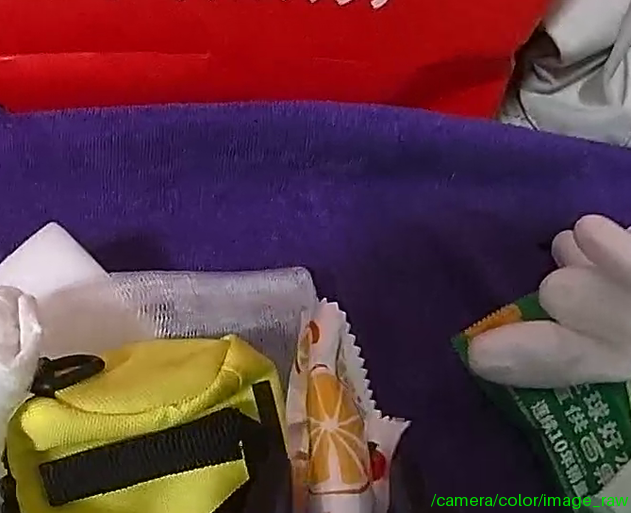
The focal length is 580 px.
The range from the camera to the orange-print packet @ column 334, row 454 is 113 mm.
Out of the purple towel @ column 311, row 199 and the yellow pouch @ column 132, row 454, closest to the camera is the yellow pouch.
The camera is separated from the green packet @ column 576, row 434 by 174 mm.
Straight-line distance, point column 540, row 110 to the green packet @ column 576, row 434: 179 mm.
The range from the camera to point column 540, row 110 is 284 mm.
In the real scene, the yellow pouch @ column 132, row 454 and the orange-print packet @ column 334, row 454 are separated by 49 mm, point to point.
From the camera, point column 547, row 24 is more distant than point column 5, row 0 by 65 mm.
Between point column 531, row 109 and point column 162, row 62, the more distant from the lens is point column 531, row 109.
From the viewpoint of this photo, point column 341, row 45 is 199 mm away.
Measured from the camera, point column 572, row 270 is 181 mm away.
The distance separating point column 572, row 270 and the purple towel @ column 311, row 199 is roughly 100 mm.
